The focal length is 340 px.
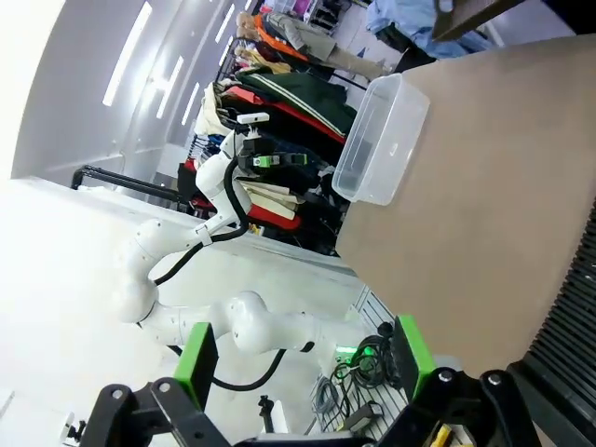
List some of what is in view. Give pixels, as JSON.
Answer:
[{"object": "clear plastic box", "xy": [382, 140]}]

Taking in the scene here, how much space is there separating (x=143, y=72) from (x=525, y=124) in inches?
163.78

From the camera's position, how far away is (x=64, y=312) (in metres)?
1.84

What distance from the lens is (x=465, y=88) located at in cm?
62.0

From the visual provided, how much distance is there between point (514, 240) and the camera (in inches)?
16.65

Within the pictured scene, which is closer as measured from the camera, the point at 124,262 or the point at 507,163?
the point at 507,163

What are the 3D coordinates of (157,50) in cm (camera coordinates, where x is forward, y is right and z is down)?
(361.4, -180.1, -230.6)

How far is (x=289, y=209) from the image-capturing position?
2.09 m

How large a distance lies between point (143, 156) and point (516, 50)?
5508mm

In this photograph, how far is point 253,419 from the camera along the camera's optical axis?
2.26 meters

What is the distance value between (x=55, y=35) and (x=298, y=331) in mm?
2176

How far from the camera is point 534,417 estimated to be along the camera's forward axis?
0.860ft

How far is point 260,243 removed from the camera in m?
2.22

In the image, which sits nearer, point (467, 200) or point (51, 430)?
point (467, 200)

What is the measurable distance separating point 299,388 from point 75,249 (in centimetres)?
177.1

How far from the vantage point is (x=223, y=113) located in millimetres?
1853

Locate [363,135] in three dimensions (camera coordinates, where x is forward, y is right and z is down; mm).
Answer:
(887, 179, -262)

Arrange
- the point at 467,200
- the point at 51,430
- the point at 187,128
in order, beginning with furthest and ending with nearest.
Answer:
the point at 187,128, the point at 51,430, the point at 467,200
